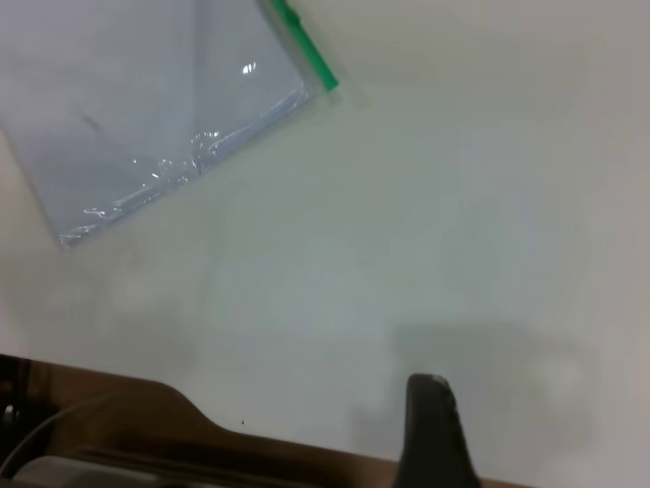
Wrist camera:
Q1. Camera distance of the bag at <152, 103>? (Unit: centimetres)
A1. about 47.6 cm

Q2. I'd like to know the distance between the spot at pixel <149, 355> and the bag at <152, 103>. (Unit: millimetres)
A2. about 191 mm

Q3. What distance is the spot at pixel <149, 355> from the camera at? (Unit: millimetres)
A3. about 452 mm

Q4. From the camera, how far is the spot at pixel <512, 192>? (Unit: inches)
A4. about 17.6 in

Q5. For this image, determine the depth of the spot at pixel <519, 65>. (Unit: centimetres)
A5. about 45.9 cm

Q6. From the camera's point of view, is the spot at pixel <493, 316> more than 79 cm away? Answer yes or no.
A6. no

